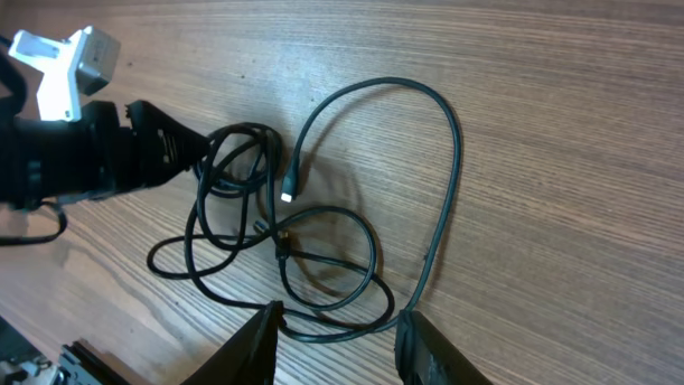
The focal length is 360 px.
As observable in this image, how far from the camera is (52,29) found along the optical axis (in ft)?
1.882

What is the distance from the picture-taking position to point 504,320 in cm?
28.1

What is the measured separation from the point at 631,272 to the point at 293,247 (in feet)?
0.901

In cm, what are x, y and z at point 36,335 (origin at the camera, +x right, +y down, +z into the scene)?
(-47.4, 22.2, 55.6)

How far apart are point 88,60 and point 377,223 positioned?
10.34 inches

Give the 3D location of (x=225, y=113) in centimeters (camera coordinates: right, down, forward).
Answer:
(-13.2, -9.0, 41.2)

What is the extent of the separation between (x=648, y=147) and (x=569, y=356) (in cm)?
15.8

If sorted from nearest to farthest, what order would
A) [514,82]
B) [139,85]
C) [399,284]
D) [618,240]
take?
[618,240] < [514,82] < [399,284] < [139,85]

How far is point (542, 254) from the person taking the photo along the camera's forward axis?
27.3cm

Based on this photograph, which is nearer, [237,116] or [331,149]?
[331,149]

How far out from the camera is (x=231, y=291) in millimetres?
396

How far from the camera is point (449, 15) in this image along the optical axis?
1.020 ft

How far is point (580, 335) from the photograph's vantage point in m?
0.260

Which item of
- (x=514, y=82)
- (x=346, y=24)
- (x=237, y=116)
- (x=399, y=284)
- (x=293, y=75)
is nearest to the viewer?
(x=514, y=82)

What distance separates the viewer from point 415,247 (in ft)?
1.028

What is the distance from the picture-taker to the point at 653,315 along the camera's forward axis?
243mm

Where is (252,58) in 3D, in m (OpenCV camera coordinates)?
(-0.099, -0.147, 0.399)

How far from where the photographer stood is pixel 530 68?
282 mm

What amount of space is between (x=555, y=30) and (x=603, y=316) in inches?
8.41

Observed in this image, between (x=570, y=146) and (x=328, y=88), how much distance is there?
0.214 m

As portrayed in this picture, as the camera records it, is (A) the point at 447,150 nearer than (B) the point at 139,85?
Yes

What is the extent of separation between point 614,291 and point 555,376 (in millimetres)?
75

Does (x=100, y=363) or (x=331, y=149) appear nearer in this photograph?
(x=331, y=149)
